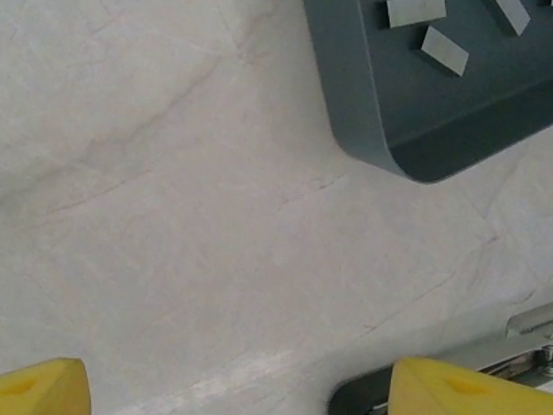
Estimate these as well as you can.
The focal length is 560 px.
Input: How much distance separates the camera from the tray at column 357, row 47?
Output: About 0.207 metres
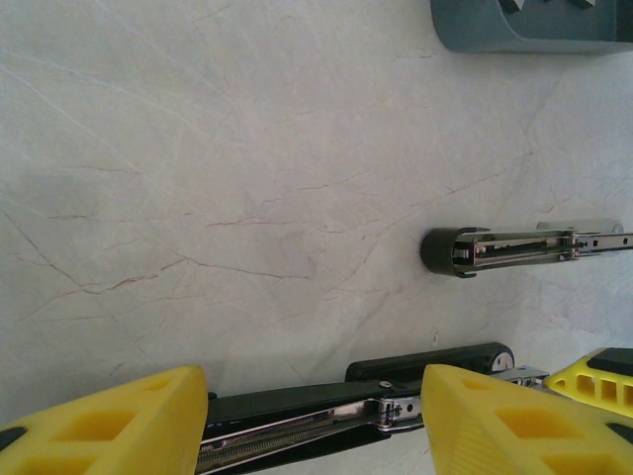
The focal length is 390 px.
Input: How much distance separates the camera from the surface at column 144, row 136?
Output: About 0.141 metres
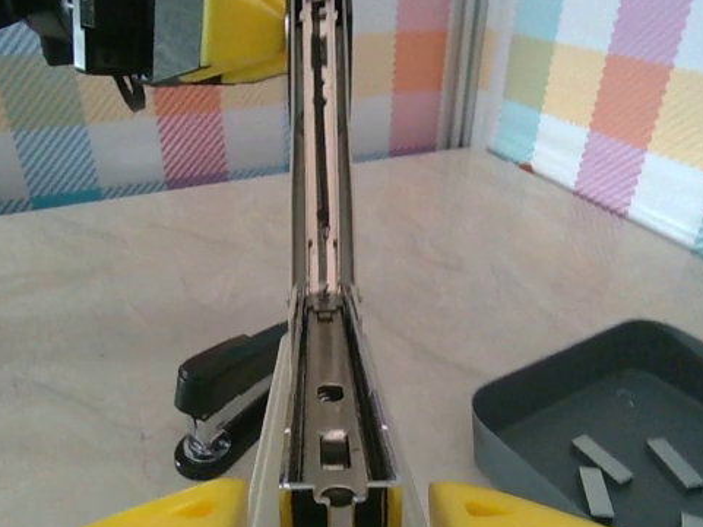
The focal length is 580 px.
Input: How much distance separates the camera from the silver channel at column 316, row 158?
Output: About 0.214 metres
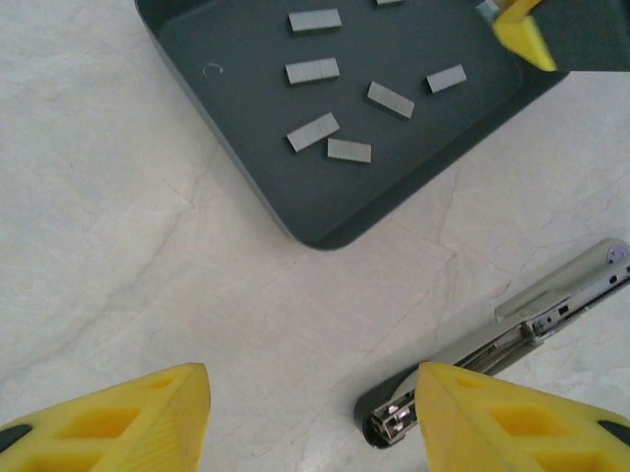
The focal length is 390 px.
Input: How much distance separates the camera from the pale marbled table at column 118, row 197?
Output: About 0.224 metres
